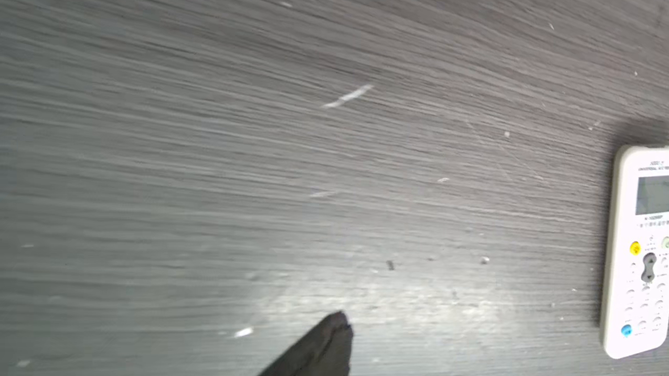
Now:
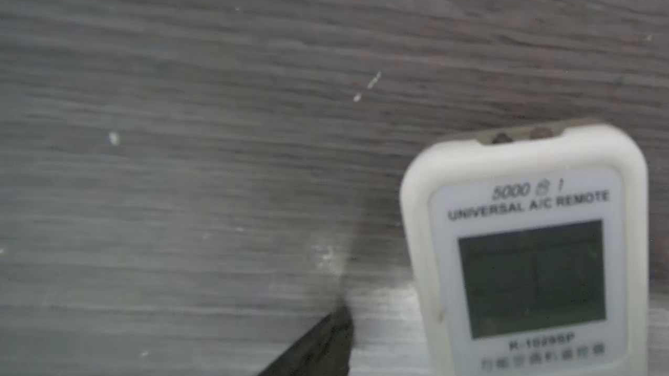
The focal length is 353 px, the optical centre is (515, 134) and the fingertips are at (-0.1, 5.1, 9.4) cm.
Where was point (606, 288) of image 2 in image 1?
out of view
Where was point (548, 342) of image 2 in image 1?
[655, 218]
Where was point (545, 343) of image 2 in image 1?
[654, 218]
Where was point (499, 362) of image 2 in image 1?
[640, 225]
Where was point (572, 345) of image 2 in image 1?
[661, 220]
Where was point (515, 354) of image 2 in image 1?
[645, 222]
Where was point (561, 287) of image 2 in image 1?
[661, 198]
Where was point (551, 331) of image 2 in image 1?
[656, 214]
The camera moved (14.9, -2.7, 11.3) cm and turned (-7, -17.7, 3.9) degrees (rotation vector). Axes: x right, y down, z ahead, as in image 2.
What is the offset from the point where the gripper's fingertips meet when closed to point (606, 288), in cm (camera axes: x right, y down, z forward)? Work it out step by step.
In image 1: out of view, so can't triangulate
Depth by eye ≈ 7.6 cm
Right of the camera ≈ 1.9 cm
Down from the camera ≈ 3.1 cm
From the fingertips = (right, down, depth) − fingertips = (1.9, 3.1, 7.6) − (-0.1, 5.1, 9.4) = (2.0, -2.0, -1.8) cm
Between the fingers? no
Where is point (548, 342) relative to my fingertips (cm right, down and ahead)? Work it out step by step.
In image 1: (655, 218)
Lens distortion: small
With the camera's turn undone = (655, 218) rotated by (7, 17.7, -3.9) degrees = (804, 170)
Disparity in x = 804 − 548 = 256 px
Pixels from centre = 804 − 515 = 289 px
Depth = (focal length × move right − pixels from centre × move ahead) ÷ disparity = (353 × 14.9 − 289 × 11.3) ÷ 256 = (5259.7 − 3265.7) ÷ 256 = 1994 ÷ 256 = 7.8 cm
Right of the camera ≈ 0.7 cm
Down from the camera ≈ 4.3 cm
From the fingertips = (right, down, depth) − fingertips = (0.7, 4.3, 7.8) − (-0.1, 5.1, 9.4) = (0.8, -0.8, -1.6) cm
Between the fingers? maybe
